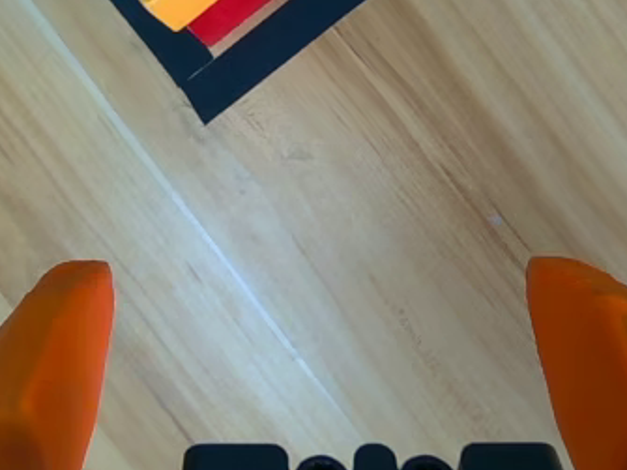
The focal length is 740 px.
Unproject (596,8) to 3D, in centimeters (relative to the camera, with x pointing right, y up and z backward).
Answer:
(11.3, 9.1, -29.7)

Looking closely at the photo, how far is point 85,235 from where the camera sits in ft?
1.045

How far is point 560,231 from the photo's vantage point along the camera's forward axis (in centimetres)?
30.2

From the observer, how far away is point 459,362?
1.010ft

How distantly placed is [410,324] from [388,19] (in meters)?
0.127

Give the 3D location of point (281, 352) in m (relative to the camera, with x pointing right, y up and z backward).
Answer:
(-0.014, -0.050, -0.314)

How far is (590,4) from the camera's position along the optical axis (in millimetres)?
297

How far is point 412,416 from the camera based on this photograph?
0.310 m

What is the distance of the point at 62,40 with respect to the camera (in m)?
0.316

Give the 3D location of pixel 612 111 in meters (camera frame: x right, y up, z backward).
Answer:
(0.120, 0.050, -0.298)

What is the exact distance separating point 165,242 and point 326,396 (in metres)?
0.095

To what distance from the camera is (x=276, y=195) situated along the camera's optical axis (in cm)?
31.1

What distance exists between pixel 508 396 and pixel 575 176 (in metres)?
0.094

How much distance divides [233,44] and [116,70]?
0.052 m

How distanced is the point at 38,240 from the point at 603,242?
0.240 metres

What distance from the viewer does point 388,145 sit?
0.306 m

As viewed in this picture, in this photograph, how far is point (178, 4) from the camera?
244mm

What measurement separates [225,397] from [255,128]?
0.116m
